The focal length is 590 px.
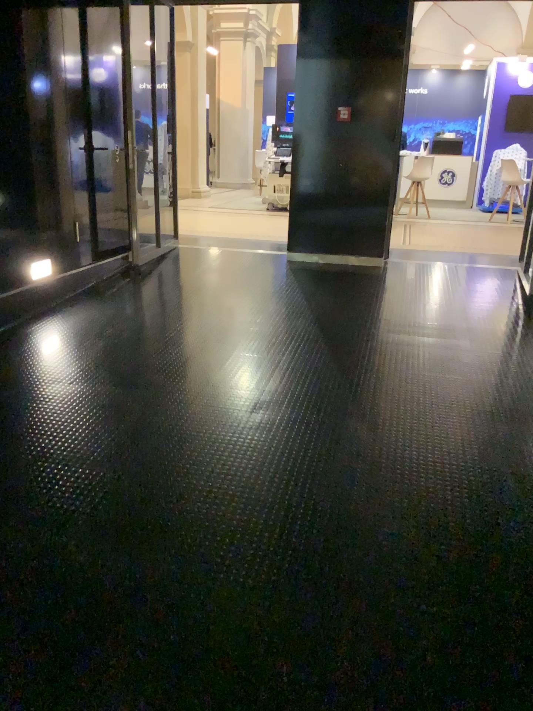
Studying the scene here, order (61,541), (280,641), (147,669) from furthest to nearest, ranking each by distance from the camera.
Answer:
(61,541) → (280,641) → (147,669)

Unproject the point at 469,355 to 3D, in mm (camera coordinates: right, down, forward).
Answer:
(1322, 51, 3840)

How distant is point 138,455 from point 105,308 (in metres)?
2.14

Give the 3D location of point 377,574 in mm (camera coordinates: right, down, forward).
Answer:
(386, 781, 2035)

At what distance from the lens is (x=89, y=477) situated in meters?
2.53

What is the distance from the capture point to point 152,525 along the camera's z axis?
226 centimetres

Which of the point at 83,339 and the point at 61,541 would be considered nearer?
the point at 61,541

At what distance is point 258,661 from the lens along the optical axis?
170cm

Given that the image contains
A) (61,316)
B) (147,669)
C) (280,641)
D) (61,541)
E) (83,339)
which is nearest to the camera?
(147,669)

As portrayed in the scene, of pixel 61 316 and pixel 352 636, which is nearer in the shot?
pixel 352 636

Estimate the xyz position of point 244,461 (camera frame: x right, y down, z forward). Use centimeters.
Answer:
(-10, 51, 269)

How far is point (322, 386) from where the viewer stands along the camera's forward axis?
3.40 m

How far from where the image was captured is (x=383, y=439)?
2.88 meters

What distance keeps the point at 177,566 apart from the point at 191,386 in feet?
4.68

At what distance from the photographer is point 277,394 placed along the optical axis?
3299mm

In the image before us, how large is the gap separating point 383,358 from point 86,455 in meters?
1.95

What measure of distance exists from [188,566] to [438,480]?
1.16m

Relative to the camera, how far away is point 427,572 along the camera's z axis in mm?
2055

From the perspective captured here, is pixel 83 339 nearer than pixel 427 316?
Yes

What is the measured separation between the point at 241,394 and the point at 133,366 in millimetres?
755

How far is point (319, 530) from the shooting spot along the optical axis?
7.40 ft

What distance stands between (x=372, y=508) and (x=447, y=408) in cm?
101

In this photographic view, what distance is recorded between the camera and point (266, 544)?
218cm
